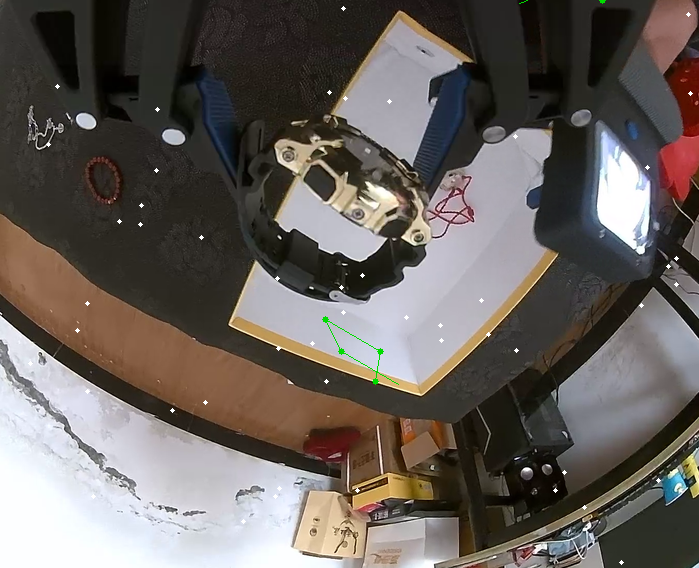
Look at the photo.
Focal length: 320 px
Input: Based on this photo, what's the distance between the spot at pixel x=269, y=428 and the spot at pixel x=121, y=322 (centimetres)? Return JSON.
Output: {"result_cm": 85.9}
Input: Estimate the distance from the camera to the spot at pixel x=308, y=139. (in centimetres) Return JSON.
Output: {"result_cm": 7.6}
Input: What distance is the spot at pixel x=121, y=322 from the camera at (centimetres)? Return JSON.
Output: {"result_cm": 103.4}
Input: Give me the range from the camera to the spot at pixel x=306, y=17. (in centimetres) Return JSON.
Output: {"result_cm": 22.5}
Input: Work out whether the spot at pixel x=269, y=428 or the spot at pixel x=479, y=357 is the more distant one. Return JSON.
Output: {"result": "spot at pixel x=269, y=428"}
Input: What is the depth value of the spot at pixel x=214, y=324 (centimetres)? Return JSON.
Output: {"result_cm": 43.8}
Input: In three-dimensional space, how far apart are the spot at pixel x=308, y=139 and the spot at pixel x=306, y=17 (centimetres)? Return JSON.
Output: {"result_cm": 26.7}
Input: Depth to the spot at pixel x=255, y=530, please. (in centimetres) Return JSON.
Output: {"result_cm": 107.9}
